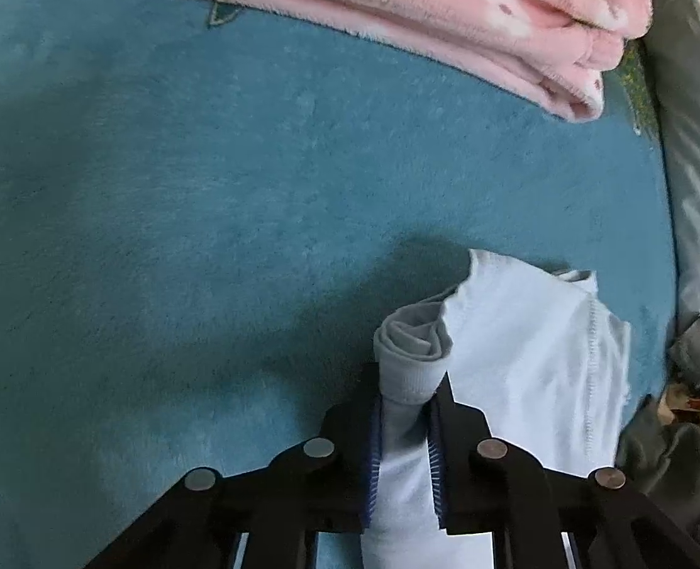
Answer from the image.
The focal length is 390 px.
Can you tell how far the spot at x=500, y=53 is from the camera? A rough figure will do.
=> 16 centimetres
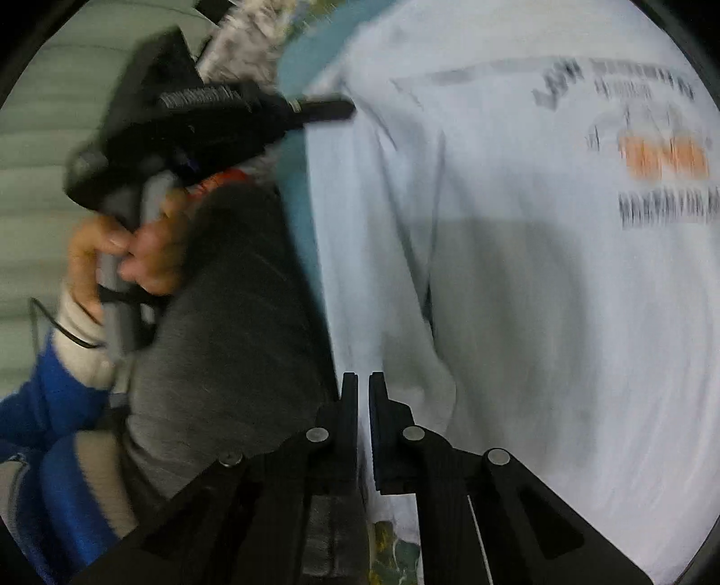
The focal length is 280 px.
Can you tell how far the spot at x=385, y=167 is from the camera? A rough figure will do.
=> 17 centimetres
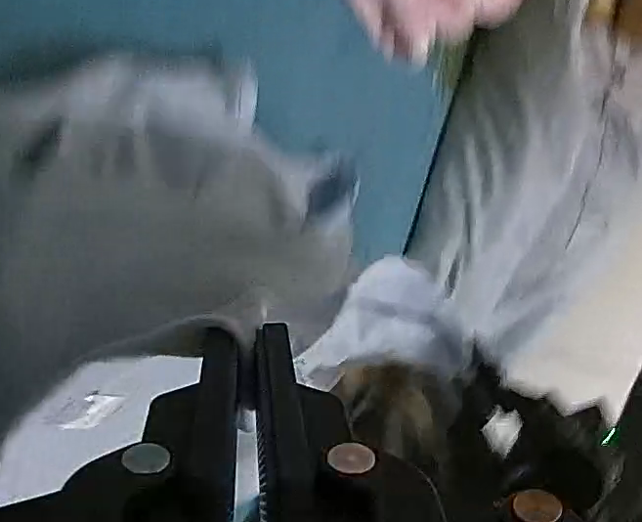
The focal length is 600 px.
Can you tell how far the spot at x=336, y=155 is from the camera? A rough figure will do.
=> 42 centimetres
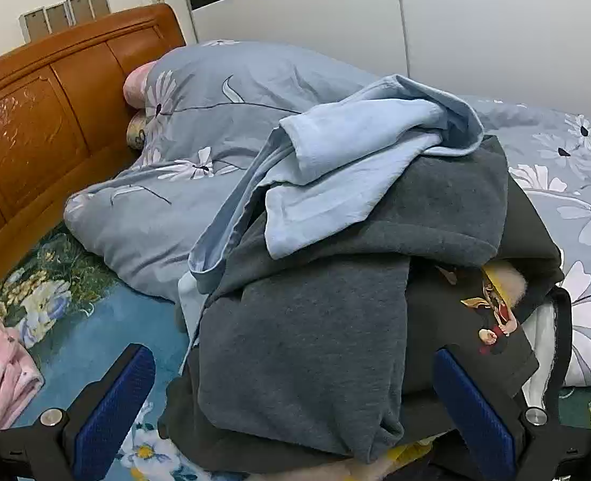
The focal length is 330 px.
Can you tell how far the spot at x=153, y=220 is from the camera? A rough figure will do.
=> 57 centimetres
